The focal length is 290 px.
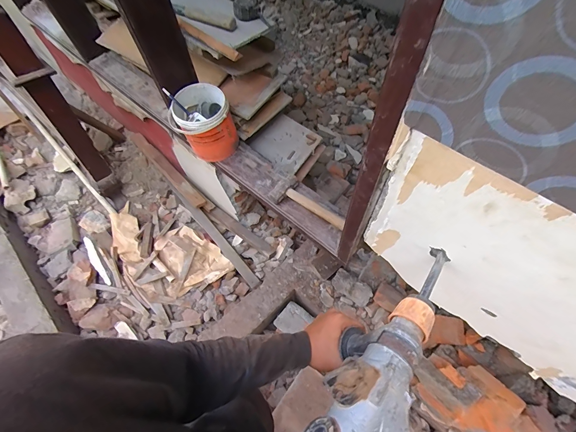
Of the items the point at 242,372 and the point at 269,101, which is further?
the point at 269,101

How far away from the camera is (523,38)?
24.5 centimetres

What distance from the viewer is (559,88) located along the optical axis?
0.251 meters

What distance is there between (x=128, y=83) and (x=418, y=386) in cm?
168.2

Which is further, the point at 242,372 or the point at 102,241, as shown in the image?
the point at 102,241

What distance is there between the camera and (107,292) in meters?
1.498

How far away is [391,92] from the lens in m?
0.367

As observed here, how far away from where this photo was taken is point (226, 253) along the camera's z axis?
4.797 ft

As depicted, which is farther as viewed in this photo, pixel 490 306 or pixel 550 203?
pixel 490 306

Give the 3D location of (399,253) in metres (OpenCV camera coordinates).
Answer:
(0.232, 0.078, 0.616)

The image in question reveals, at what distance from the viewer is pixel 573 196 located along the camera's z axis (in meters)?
0.305

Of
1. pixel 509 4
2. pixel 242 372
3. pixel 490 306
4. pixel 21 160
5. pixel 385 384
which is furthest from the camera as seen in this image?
pixel 21 160

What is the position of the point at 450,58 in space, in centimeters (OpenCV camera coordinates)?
(16.1, -15.6, 29.2)

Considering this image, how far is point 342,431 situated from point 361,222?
40.8 centimetres

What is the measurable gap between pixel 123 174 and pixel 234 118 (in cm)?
98.7

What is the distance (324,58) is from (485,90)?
2.188m

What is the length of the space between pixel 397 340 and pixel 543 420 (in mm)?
965

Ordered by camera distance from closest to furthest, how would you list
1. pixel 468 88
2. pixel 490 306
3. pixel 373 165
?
pixel 468 88, pixel 373 165, pixel 490 306

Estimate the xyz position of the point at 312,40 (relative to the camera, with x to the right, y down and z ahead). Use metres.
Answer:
(0.196, -1.420, 2.380)

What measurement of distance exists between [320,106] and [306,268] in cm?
113.3

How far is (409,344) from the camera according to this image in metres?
0.375

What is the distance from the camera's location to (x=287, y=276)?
131.1 cm

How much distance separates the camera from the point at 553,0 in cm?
21.8
